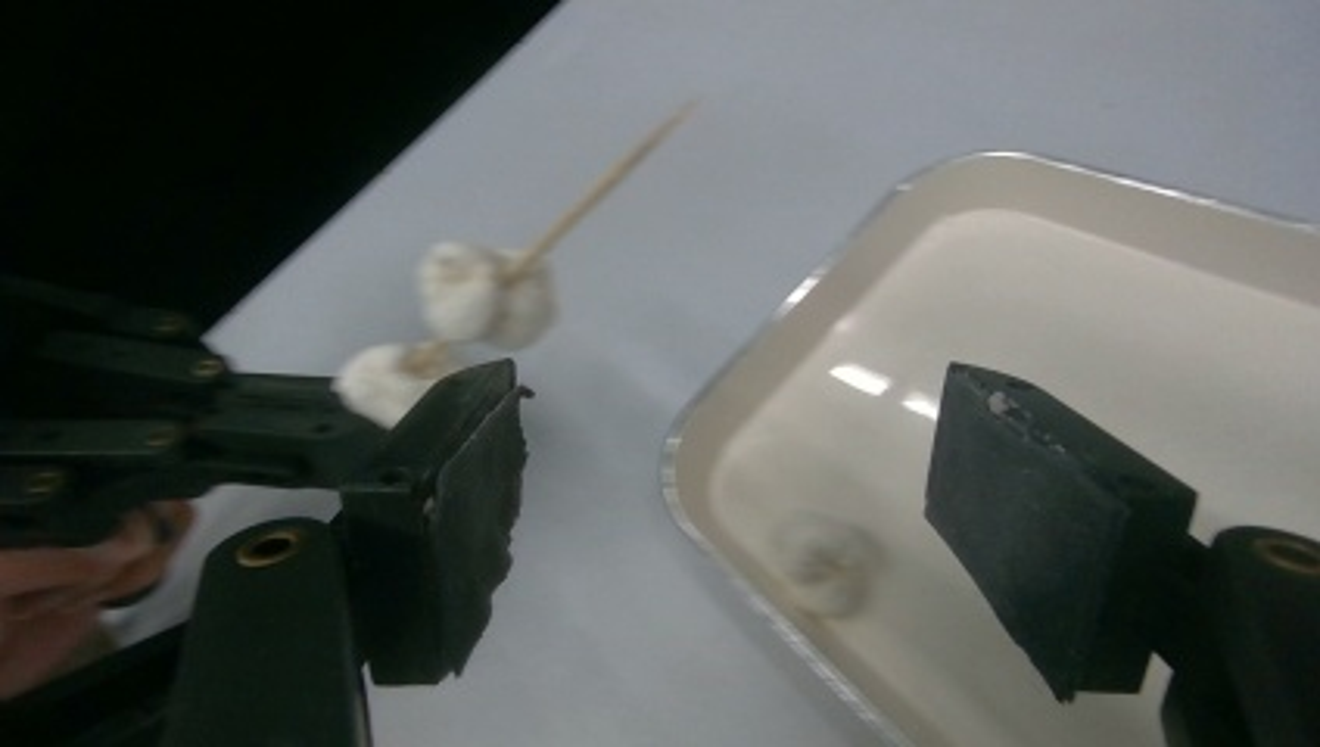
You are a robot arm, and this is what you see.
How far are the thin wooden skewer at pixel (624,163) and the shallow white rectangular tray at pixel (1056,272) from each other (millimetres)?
183 millimetres.
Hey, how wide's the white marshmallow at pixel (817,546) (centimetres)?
2.5 centimetres.
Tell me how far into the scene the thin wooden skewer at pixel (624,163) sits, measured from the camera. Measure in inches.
12.0 inches.
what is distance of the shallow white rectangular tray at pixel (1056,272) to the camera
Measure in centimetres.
19.5 centimetres.
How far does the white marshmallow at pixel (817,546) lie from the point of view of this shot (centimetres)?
18.0 centimetres.
